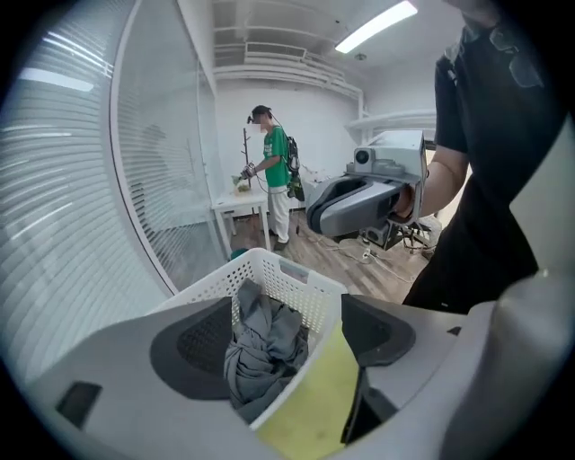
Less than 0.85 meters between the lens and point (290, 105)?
No

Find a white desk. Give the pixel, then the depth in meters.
(239, 203), 1.41 meters

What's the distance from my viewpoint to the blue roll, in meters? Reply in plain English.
I can't spot any blue roll.

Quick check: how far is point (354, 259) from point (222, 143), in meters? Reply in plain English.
Best guess: 2.77 meters.

